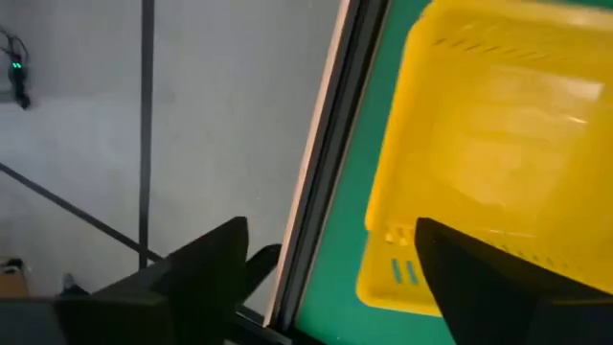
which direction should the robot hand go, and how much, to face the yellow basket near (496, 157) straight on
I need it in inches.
3.9 inches to the right and 0.1 inches up
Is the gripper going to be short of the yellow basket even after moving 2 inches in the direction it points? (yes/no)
Yes
